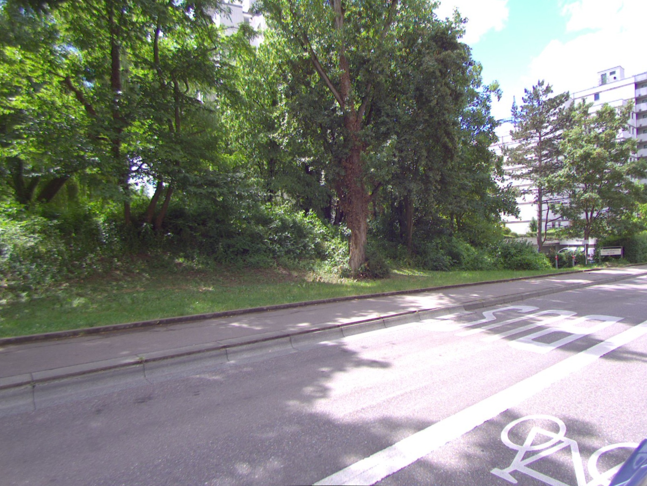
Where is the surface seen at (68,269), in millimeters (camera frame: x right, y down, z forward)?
(-6569, 668, 10571)

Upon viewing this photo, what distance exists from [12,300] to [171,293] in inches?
124

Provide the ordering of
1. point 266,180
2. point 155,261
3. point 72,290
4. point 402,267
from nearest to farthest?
point 72,290
point 155,261
point 402,267
point 266,180

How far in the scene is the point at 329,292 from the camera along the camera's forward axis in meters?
9.52

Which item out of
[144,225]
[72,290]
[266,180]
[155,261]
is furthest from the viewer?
[266,180]

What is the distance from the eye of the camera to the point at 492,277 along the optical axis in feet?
43.9

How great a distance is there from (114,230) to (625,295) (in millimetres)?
15083

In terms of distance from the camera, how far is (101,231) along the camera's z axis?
12.7 metres

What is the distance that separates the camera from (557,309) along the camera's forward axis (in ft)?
28.3

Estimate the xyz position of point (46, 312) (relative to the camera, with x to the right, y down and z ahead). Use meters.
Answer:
(-5.04, 1.22, 7.49)

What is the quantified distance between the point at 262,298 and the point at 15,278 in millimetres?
6052

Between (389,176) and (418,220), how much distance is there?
8.58 metres

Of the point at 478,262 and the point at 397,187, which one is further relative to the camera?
the point at 478,262

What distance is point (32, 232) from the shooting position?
39.1ft

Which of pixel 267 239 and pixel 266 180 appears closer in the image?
pixel 267 239

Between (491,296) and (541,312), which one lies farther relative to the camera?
(491,296)

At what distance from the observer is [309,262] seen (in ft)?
46.9

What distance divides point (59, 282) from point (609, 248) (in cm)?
2730

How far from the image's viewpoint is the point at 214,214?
15327 millimetres

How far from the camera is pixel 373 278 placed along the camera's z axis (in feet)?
43.2

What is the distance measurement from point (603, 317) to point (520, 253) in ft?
46.1

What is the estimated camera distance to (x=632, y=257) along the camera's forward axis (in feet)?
79.5

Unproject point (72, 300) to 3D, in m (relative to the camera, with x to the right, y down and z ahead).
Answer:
(-5.42, 1.19, 8.87)
